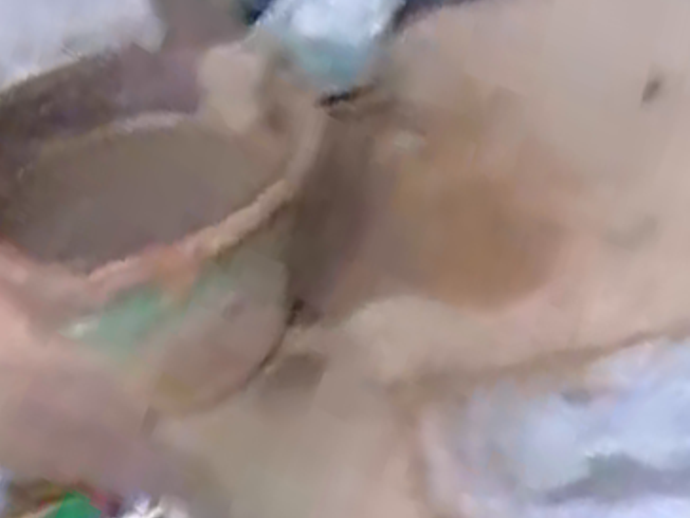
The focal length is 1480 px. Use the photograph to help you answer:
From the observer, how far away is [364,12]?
129.5cm

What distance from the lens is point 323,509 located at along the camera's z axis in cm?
86.2

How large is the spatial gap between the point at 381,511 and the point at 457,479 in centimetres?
4.9

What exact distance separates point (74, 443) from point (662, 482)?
34.5cm

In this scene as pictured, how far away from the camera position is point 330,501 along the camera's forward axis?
867mm

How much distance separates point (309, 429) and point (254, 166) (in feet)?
0.620

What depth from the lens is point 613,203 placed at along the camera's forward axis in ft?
3.546

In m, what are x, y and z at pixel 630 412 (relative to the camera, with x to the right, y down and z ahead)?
(0.172, 0.093, 0.886)

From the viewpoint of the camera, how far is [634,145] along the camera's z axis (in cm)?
127.5

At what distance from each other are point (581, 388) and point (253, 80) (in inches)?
12.19

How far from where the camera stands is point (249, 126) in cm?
102.0

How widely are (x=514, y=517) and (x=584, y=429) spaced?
83 millimetres

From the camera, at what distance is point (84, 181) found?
3.260 ft

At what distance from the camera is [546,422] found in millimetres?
884

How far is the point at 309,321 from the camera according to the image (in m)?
1.058

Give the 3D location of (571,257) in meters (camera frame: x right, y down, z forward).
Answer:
(0.168, -0.001, 1.095)

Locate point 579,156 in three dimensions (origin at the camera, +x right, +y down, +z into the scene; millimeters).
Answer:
(206, -90, 1304)

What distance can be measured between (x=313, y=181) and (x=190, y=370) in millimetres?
170
